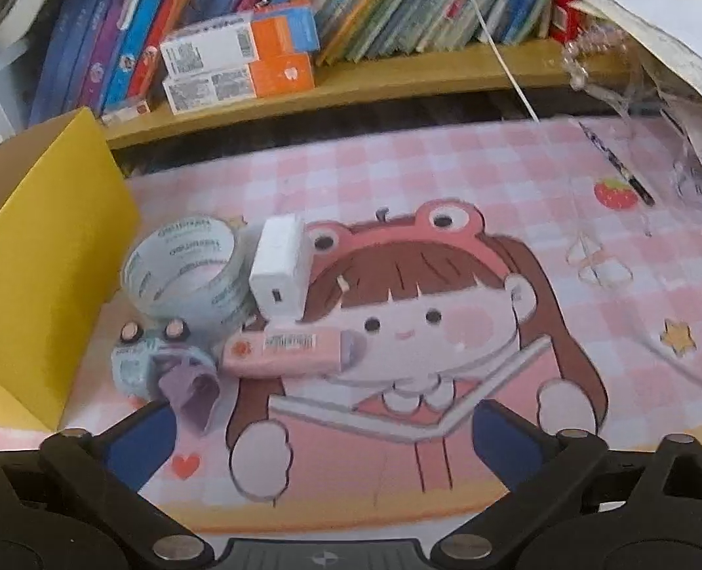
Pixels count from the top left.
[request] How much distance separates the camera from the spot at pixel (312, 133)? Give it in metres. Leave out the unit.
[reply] 0.509
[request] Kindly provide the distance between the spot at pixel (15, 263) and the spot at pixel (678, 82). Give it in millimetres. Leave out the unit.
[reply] 529
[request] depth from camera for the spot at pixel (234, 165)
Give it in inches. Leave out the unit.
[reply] 17.7
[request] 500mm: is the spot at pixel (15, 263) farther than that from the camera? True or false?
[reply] False.
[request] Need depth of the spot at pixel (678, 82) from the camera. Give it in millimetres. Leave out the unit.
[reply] 335
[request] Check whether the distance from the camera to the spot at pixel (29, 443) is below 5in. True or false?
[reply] False.
